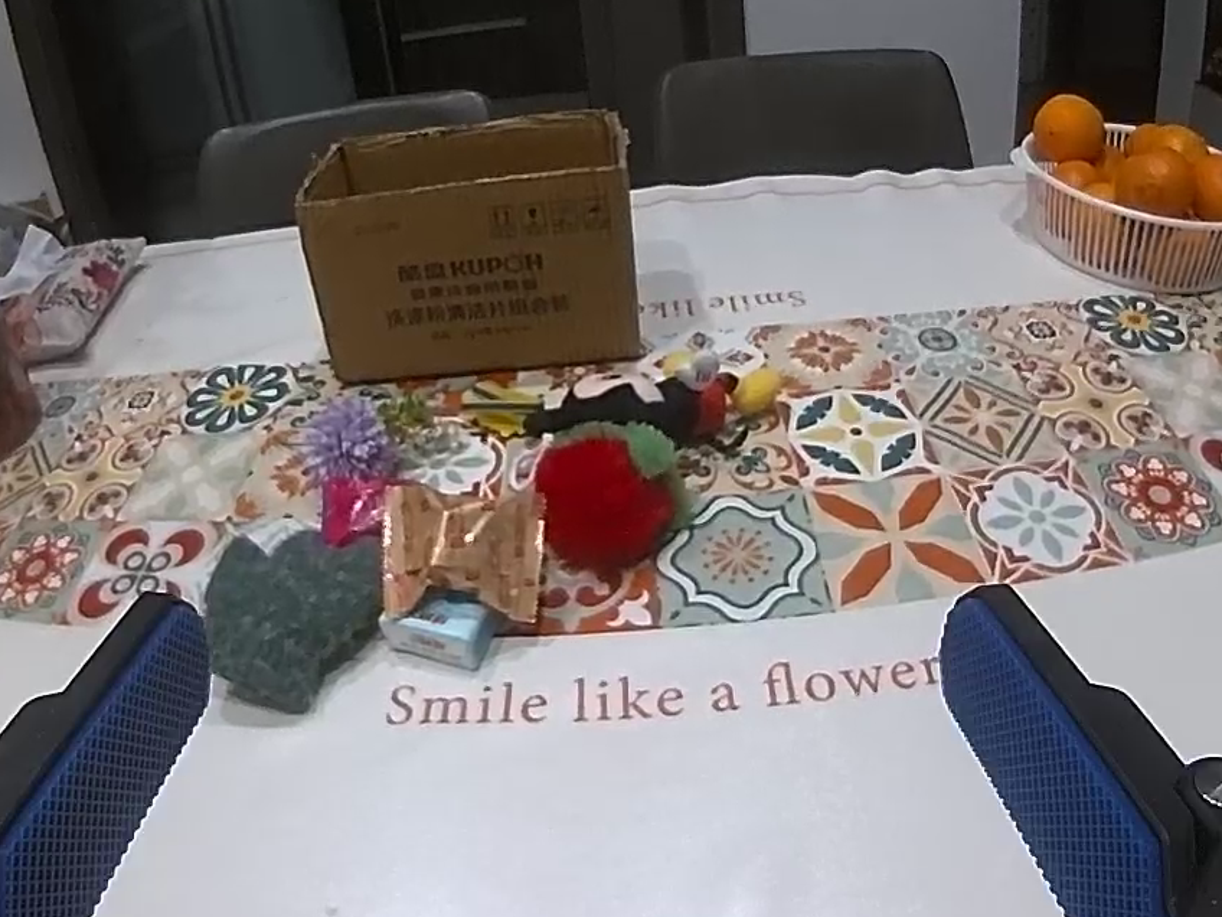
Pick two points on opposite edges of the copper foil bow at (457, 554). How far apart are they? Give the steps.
True size ~ 8.2 cm
Endpoints: (383, 550), (543, 560)
Size in pixels = sqrt((543 - 383)**2 + (560 - 550)**2) = 160 px
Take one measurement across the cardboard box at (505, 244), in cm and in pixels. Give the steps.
True size ~ 22.8 cm
Endpoints: (307, 262), (631, 233)
Size in pixels = sqrt((631 - 307)**2 + (262 - 233)**2) = 325 px
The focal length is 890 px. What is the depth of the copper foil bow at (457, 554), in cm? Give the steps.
Depth = focal length * true size / size in pixels = 890 * 8.2 / 160 = 45.6 cm
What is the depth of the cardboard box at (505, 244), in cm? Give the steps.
Depth = focal length * true size / size in pixels = 890 * 22.8 / 325 = 62.4 cm
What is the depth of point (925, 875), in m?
0.300
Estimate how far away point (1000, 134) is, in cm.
170.9
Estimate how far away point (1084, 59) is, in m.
2.933
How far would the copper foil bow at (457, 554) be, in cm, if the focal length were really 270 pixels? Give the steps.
Depth = focal length * true size / size in pixels = 270 * 8.2 / 160 = 13.8 cm
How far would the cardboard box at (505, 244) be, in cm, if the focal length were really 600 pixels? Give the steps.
Depth = focal length * true size / size in pixels = 600 * 22.8 / 325 = 42.1 cm
